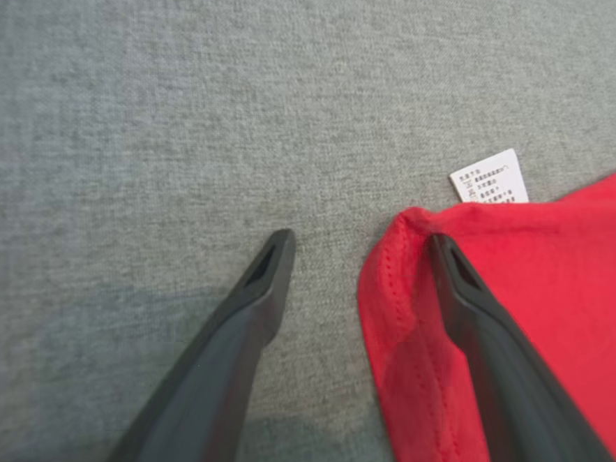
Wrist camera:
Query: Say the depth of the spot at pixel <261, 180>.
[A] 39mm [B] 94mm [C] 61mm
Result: B
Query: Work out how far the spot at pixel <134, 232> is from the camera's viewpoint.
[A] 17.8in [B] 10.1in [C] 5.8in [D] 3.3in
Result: D
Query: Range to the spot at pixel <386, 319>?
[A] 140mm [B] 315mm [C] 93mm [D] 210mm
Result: C
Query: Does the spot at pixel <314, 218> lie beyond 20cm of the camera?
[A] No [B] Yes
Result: A
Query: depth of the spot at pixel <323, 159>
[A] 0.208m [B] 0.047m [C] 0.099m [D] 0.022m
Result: C
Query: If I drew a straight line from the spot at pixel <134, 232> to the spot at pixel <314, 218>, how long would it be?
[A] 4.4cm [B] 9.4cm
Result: A
